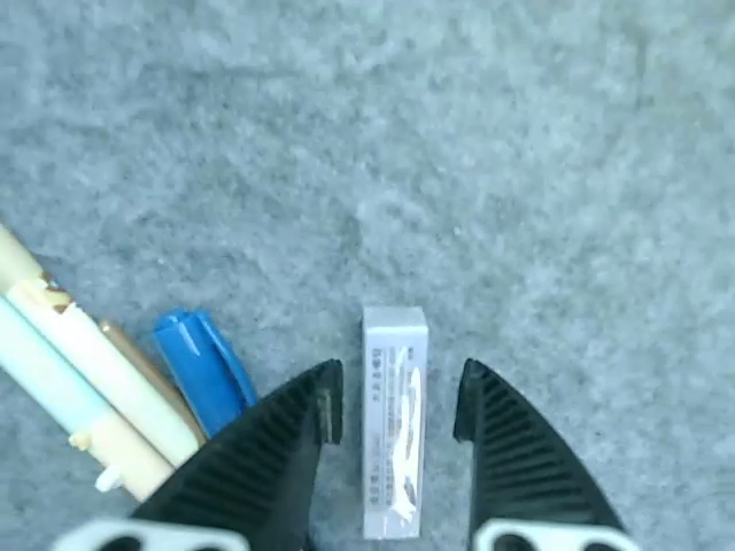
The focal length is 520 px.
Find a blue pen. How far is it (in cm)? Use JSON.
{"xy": [207, 373], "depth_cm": 13.4}
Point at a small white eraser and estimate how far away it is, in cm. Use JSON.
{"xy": [394, 442], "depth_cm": 13.1}
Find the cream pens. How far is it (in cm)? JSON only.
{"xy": [80, 366], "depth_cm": 13.4}
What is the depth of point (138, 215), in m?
0.131
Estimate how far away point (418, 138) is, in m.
0.126
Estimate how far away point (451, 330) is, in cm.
13.9
